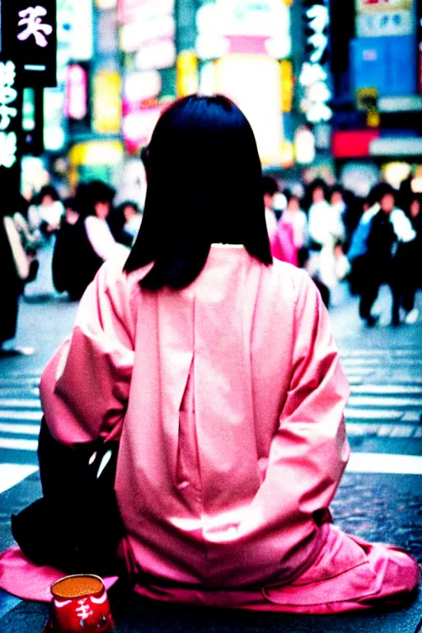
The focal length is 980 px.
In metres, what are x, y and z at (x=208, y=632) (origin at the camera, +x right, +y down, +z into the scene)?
(-0.01, 0.96, 2.96)

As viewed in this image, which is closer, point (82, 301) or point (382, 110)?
point (82, 301)

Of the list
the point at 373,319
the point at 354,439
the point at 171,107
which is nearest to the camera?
the point at 171,107

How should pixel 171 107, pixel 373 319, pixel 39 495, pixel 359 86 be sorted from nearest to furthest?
pixel 171 107 → pixel 39 495 → pixel 373 319 → pixel 359 86

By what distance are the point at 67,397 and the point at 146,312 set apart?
14.4 inches

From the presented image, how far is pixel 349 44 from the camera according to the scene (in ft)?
106

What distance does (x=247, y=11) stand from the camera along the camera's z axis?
35688 millimetres

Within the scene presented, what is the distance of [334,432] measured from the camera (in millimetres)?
3045

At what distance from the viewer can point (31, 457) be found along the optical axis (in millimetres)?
5418

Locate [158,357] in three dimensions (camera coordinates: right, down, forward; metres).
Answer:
(-0.17, 0.13, 3.10)

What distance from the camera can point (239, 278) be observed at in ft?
10.2

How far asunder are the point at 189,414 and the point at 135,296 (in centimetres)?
42

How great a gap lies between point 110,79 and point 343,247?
1114 inches

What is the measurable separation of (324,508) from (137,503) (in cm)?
59

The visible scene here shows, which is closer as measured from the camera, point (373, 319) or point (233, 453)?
point (233, 453)

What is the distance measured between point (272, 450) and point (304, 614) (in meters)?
0.52

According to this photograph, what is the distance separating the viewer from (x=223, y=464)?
304cm

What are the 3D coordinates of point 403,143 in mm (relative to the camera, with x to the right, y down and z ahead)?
(6336, -5712, 32188)

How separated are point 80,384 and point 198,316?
1.40 feet

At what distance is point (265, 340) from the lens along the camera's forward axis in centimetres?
312

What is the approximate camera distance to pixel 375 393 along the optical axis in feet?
23.6

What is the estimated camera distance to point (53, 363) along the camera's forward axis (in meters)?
3.16

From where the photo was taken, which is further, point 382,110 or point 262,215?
point 382,110
